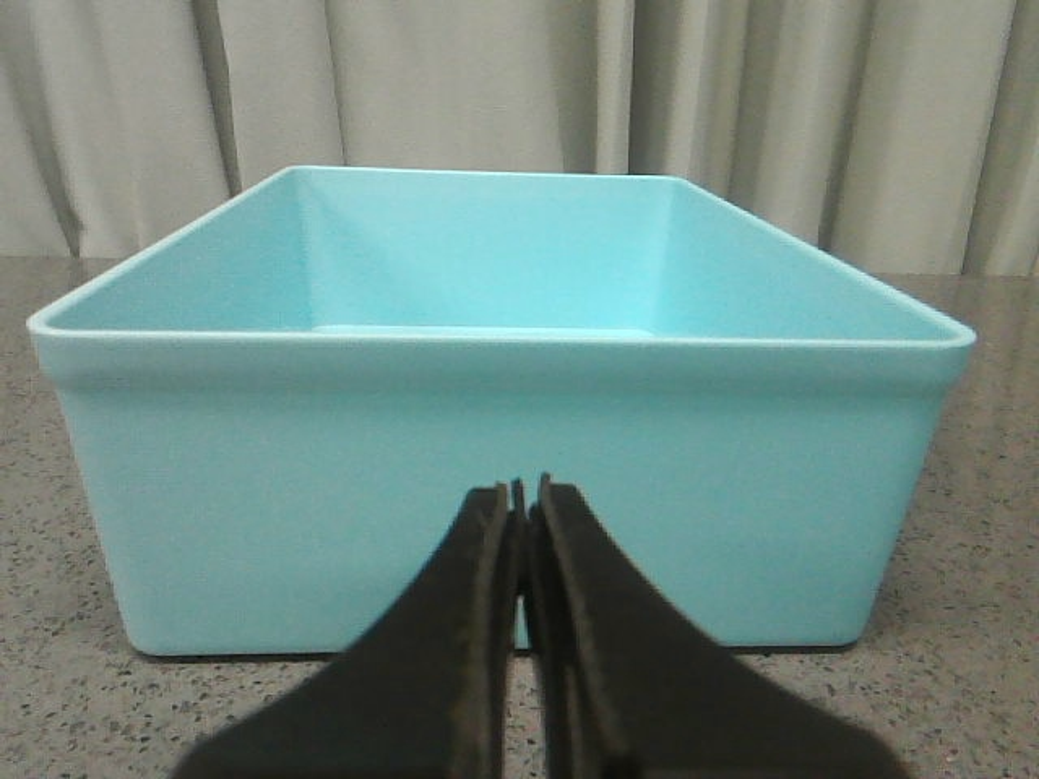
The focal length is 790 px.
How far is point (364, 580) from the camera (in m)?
0.220
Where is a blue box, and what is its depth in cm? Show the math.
Position in the image: (505, 471)
Edges: (63, 415), (943, 400)
Size in the image = sqrt((943 - 63)^2 + (415 - 400)^2) = 880 px
True size ≈ 22.1 cm
Distance from the camera = focal length * true size / size in the image = 790 * 22.1 / 880 = 19.8 cm
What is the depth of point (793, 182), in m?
0.685
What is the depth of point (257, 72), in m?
0.611
